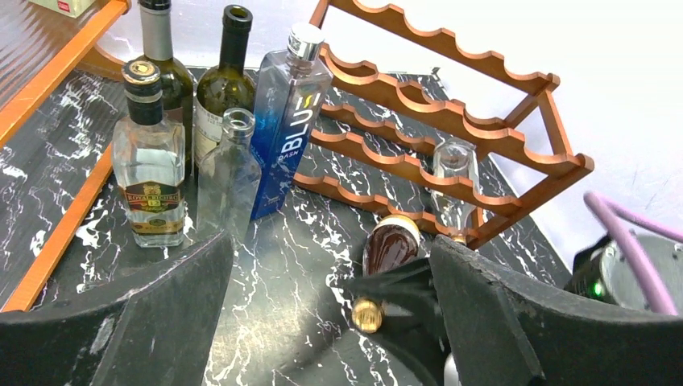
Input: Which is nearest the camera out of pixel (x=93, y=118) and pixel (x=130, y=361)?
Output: Pixel (x=130, y=361).
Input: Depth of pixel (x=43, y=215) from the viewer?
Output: 45 centimetres.
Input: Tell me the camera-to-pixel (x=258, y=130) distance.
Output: 43 centimetres.
